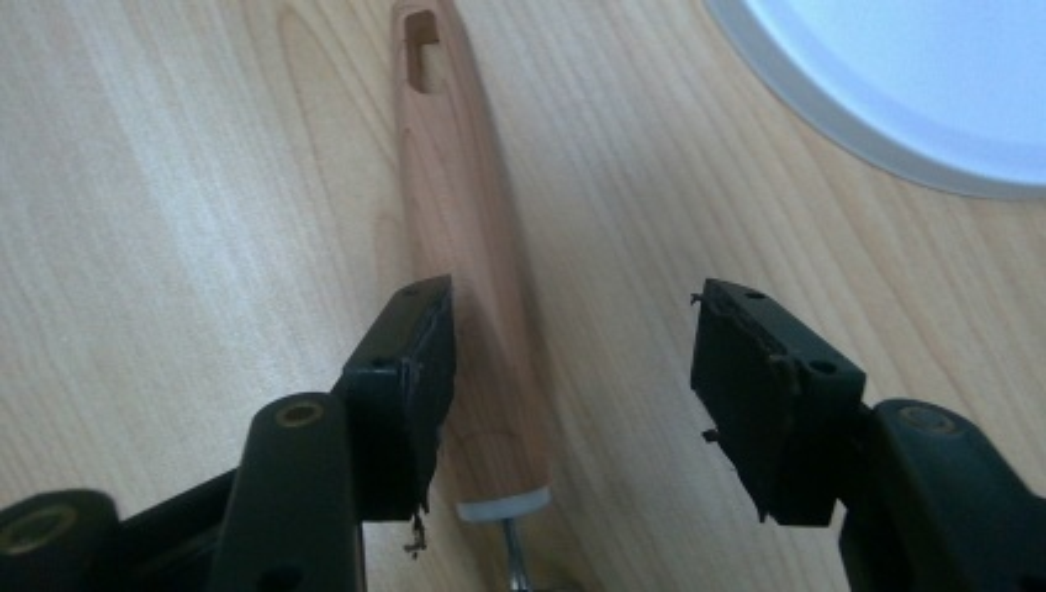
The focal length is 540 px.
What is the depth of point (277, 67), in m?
0.135
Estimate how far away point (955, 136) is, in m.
0.148
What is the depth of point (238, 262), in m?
0.129
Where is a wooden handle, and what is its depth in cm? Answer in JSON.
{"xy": [460, 208], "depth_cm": 11.8}
